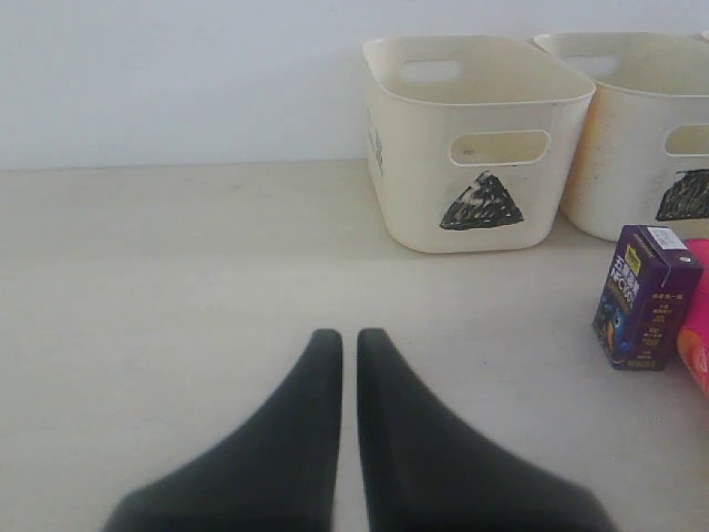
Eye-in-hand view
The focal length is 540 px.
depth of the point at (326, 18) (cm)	61
